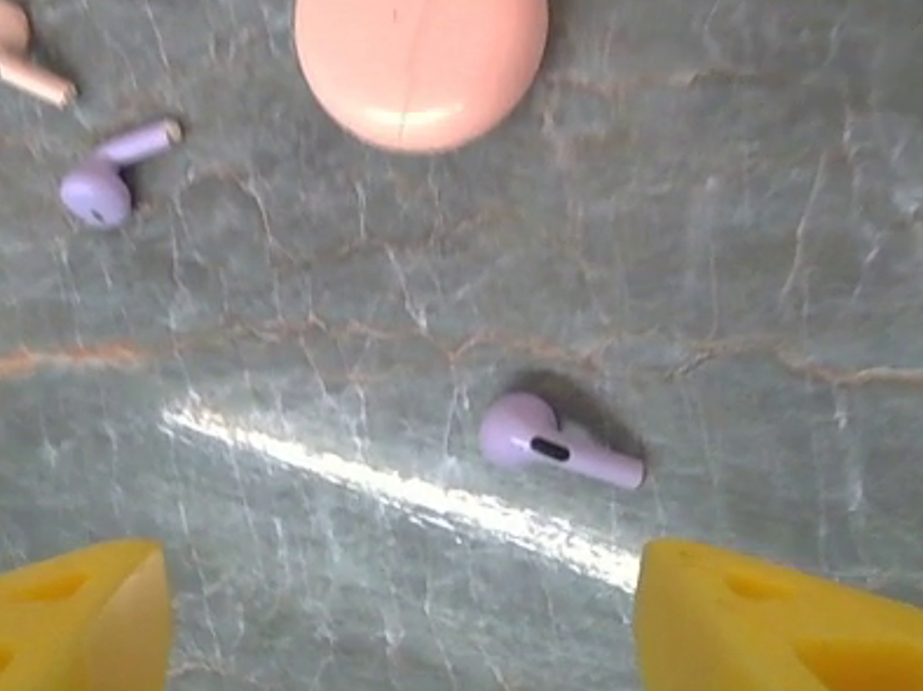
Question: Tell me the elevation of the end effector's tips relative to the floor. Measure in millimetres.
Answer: 99mm

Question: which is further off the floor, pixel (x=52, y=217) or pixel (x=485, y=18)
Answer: Pixel (x=485, y=18)

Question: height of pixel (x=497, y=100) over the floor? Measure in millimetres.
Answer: 17mm

